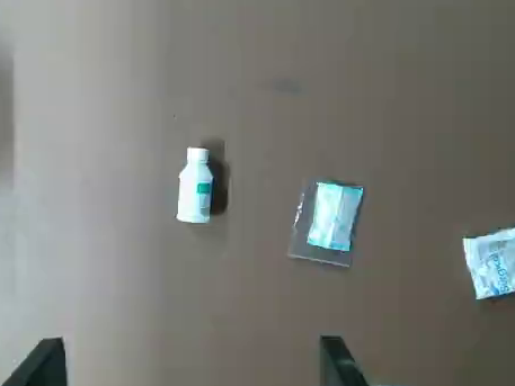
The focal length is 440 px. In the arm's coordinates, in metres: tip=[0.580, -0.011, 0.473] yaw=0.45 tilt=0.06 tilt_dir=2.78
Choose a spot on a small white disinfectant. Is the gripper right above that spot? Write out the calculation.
Small white disinfectant: at (194, 178)
Spot straight below the gripper: (229, 203)
Error right in the image ≈ -0.046 m
Error up in the image ≈ 0.038 m
Image right, in the arm's axes = (cos(yaw), sin(yaw)) = (cos(0.45), sin(0.45)) = (0.900, 0.435)
Image up, in the arm's axes = (-sin(yaw), cos(yaw)) = (-0.435, 0.900)
Move = error right * image right + error up * image up = -0.046 * (0.900, 0.435) + 0.038 * (-0.435, 0.900) = (-0.058, 0.014) m
Goal = tip + move = (0.580, -0.011) + (-0.058, 0.014) = (0.522, 0.003) m
Length of the move = sqrt((-0.058)^2 + 0.014^2) = 0.060 m
Lined up (within 0.02 m)? 0.060 >= 0.02, so no
